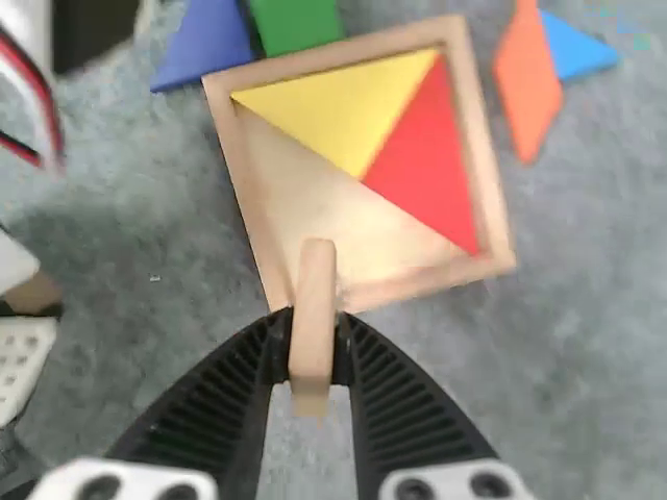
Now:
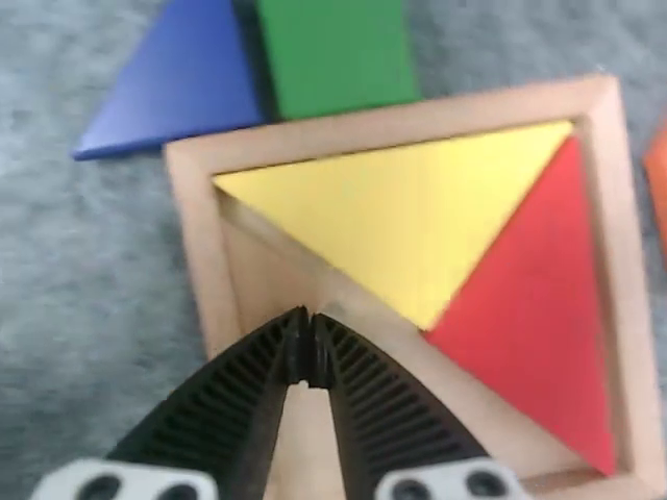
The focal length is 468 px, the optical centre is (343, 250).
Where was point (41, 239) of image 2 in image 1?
[134, 140]
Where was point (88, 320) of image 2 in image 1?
[165, 185]
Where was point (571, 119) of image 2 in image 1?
[438, 43]
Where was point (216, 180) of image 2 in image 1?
[231, 95]
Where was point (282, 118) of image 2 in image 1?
[266, 56]
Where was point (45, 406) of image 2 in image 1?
[146, 236]
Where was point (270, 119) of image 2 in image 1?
[259, 57]
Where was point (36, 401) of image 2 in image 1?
[141, 234]
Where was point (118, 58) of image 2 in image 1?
[167, 29]
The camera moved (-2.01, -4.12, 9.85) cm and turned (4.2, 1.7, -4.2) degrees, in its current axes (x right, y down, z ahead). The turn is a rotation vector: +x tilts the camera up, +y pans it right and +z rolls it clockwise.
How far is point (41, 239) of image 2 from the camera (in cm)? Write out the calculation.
Match in image 1: (134, 140)
Lens distortion: small
Corrected for the turn = (134, 140) rotated by (-4.2, -1.7, 4.2) degrees = (128, 159)
Parallax in x = 128 − 41 = 87 px
Pixels from centre = 128 − 343 = -215 px
Depth = (focal length × move right − pixels from centre × move ahead) / parallax = (468 × (-2.01) − (-215) × 9.85) / 87 = (-940.68 − (-2117.75)) / 87 = 1177.07 / 87 = 13.5 cm
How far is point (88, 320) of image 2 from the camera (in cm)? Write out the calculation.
Match in image 1: (165, 185)
Lens distortion: small
Corrected for the turn = (165, 185) rotated by (-4.2, -1.7, 4.2) degrees = (155, 206)
Parallax in y = 206 − 320 = -114 px
Pixels from centre = 206 − 250 = -44 px
Depth = (focal length × move down − pixels from centre × move ahead) / parallax = (468 × (-4.12) − (-44) × 9.85) / (-114) = (-1928.16 − (-433.4)) / (-114) = -1494.76 / (-114) = 13.1 cm
